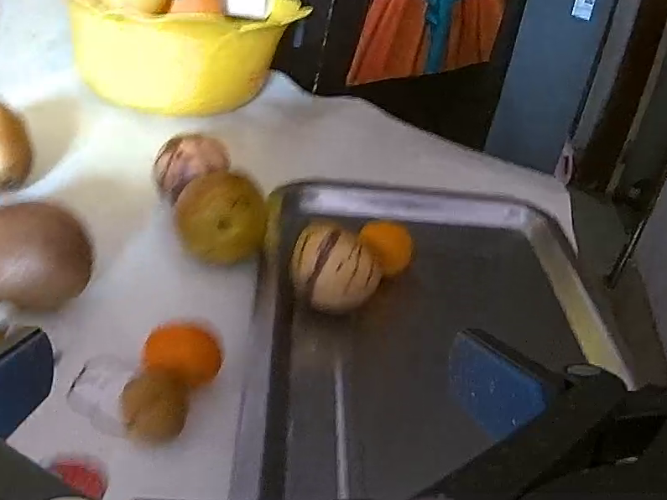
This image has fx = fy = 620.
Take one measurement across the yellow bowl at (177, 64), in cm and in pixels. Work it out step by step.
True span ≈ 16.4 cm
Edges: (71, 32), (272, 61)
Apparent span = √((272 - 71)² + (61 - 32)²) = 203 px
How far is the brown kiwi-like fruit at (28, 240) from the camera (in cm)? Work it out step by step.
True span ≈ 4.9 cm
Edges: (28, 202), (28, 309)
Apparent span = 309 - 202 = 107 px
Distance = focal length × true span / apparent span = 620 × 4.9 / 107 = 28.4 cm
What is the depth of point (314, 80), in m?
0.867
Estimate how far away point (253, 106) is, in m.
0.556
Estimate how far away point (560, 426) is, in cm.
7.4
